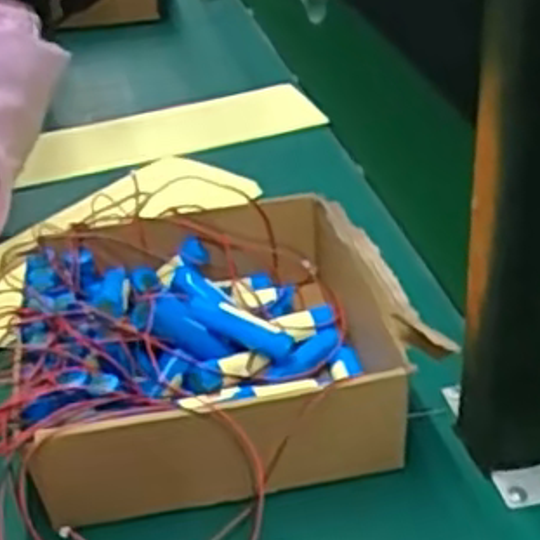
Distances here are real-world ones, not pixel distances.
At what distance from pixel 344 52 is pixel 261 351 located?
936mm

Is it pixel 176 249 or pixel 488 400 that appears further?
pixel 176 249

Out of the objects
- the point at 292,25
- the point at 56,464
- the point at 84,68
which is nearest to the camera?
the point at 56,464

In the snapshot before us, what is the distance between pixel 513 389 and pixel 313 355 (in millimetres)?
133

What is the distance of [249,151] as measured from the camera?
929mm

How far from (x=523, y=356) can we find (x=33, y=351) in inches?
10.46

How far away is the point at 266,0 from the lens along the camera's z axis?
149.3 centimetres

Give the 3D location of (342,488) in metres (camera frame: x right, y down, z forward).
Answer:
(0.040, 0.121, 0.552)

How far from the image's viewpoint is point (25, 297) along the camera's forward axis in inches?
22.88

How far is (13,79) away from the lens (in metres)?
0.70

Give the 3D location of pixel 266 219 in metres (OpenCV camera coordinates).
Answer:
(-0.002, -0.035, 0.674)

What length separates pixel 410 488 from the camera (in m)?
0.55

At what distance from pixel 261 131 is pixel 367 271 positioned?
1.290ft

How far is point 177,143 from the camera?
0.96 m

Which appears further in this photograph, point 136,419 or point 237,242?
point 237,242

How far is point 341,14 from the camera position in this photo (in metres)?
1.41

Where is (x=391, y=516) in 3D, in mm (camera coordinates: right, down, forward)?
(65, 132, 534)

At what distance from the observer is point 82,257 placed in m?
0.63

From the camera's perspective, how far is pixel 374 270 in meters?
0.58

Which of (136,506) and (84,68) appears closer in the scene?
(136,506)

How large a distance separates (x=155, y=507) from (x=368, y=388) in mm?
129

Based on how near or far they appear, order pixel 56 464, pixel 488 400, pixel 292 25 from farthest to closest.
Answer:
pixel 292 25
pixel 488 400
pixel 56 464

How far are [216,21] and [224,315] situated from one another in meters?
0.78
